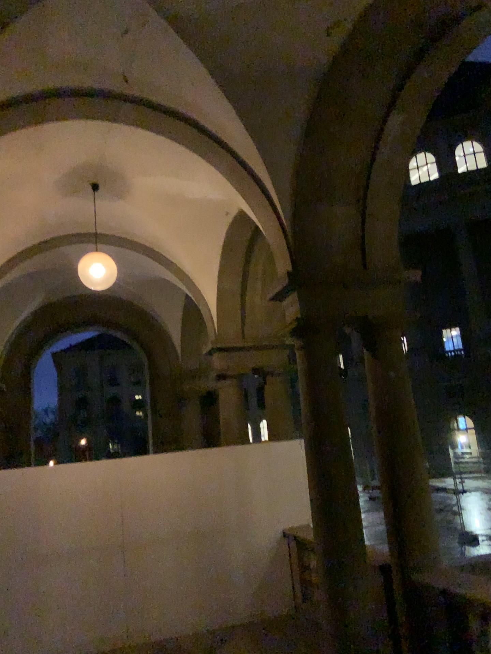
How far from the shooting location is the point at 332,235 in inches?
191

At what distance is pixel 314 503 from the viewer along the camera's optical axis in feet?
14.2

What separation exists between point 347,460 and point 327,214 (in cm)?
213

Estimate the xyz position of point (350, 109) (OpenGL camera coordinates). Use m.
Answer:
(0.85, 1.68, -4.36)

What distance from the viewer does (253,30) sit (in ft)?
12.5

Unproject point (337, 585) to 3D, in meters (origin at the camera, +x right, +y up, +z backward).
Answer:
(0.72, -2.06, -4.23)

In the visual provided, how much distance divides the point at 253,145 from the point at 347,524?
3196 millimetres

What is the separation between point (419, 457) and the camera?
463cm

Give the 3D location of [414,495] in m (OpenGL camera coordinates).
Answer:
(1.40, -1.45, -4.50)

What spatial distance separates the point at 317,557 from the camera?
14.2 ft

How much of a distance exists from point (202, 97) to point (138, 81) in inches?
21.4

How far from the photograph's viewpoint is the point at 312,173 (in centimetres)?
466

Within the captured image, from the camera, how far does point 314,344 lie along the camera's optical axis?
4594mm

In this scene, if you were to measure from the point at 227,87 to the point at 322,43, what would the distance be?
0.81 meters

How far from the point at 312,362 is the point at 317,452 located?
2.39 feet

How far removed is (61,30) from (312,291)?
2708 millimetres

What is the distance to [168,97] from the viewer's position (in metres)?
4.55

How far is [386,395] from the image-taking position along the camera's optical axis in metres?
4.77
